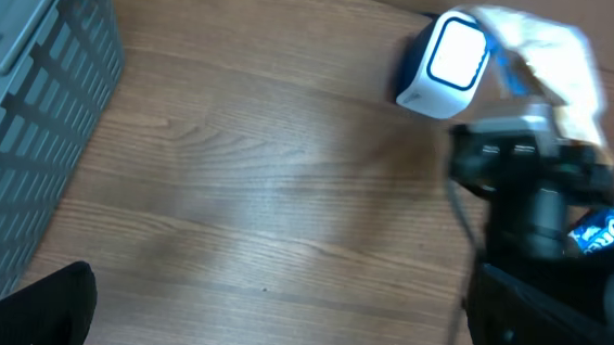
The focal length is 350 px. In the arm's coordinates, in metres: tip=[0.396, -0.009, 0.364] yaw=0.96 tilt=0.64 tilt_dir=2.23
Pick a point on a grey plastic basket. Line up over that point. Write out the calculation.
Grey plastic basket: at (53, 86)
Going straight down, the gripper lands at: (213, 227)
Offset right in the image ≈ -0.132 m
Offset up in the image ≈ 0.114 m
Image right, in the arm's axes = (cos(yaw), sin(yaw)) = (cos(0.96), sin(0.96)) = (0.574, 0.819)
Image up, in the arm's axes = (-sin(yaw), cos(yaw)) = (-0.819, 0.574)
Move = offset right × image right + offset up × image up = -0.132 × (0.574, 0.819) + 0.114 × (-0.819, 0.574) = (-0.169, -0.043) m
New position = tip + move = (0.396, -0.009) + (-0.169, -0.043) = (0.227, -0.052) m
Length of the move = √((-0.169)² + (-0.043)²) = 0.174 m
Lined up before moving (within 0.02 m)? 0.174 ≥ 0.02, so no
